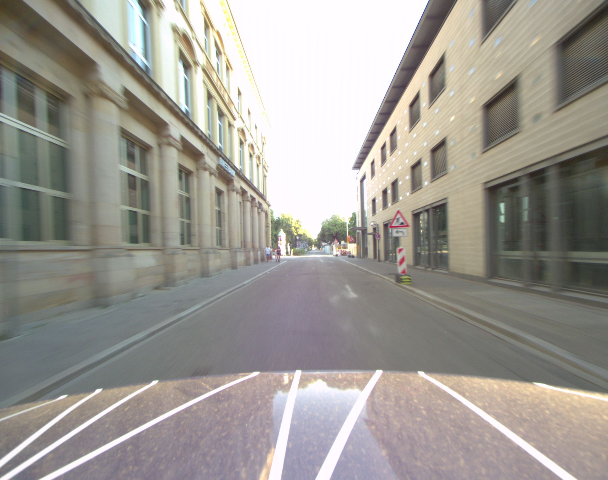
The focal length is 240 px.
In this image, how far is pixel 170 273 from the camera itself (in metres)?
9.06

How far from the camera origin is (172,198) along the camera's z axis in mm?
9419

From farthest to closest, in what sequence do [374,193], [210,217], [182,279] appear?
[374,193] > [210,217] > [182,279]

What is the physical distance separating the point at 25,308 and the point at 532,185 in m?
12.3

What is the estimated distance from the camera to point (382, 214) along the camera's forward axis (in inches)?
795

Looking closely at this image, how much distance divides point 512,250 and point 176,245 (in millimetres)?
15748

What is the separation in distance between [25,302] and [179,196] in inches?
288

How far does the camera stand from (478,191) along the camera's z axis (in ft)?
28.1

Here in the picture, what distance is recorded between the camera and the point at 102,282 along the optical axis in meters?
6.07

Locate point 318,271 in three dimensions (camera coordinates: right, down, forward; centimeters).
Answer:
(94, 209, 1581)

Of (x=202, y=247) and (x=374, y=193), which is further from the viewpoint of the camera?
(x=374, y=193)

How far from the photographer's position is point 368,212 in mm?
25329

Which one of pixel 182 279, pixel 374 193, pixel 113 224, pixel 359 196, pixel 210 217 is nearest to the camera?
pixel 113 224

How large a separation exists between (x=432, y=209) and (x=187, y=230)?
1209 centimetres

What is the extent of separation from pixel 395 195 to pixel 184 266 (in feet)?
48.0

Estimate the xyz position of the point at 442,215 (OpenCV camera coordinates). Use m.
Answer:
(6.66, -1.18, 11.80)

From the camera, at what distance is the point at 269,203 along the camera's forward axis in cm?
3011

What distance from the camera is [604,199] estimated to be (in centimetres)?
841

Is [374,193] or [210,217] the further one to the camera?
[374,193]

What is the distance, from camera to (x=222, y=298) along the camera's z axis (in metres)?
8.11

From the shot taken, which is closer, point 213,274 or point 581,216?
point 213,274

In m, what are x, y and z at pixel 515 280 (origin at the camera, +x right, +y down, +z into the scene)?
(7.01, 1.37, 8.04)

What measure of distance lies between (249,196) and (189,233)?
945 cm
